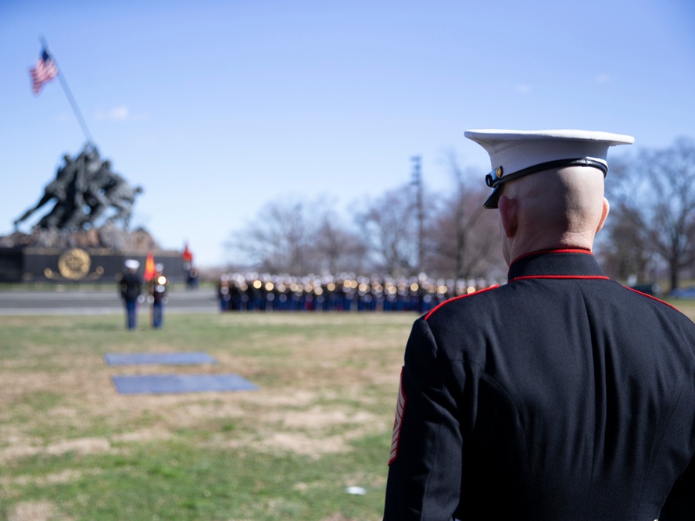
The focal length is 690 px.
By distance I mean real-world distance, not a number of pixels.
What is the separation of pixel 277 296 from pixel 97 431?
2195cm

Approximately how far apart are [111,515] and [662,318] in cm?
401

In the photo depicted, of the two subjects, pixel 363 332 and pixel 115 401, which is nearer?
pixel 115 401

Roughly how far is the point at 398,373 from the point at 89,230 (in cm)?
4615

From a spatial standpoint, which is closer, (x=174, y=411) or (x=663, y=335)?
(x=663, y=335)

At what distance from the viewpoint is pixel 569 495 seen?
5.34ft

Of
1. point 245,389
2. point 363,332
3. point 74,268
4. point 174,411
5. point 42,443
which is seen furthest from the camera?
point 74,268

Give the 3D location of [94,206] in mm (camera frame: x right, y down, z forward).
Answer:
(-19855, -4240, 53753)

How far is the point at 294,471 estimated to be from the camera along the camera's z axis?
5721 mm

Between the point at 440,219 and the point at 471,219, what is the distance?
11.4ft

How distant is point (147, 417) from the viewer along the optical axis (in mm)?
7485

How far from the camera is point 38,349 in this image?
1330cm

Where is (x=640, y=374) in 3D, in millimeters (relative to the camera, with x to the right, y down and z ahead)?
(721, 281, 1700)

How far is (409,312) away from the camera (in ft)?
101

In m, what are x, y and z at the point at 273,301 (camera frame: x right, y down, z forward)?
(-3.10, 1.73, 28.60)

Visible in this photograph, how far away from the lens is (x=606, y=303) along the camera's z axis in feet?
5.75

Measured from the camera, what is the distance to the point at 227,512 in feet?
15.5

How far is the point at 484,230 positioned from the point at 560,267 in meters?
47.2

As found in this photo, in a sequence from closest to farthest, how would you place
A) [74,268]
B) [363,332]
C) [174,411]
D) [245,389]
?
[174,411]
[245,389]
[363,332]
[74,268]

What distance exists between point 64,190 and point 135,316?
131ft

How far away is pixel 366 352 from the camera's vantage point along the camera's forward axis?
45.8 feet

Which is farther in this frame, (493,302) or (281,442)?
(281,442)

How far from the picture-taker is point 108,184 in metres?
54.8
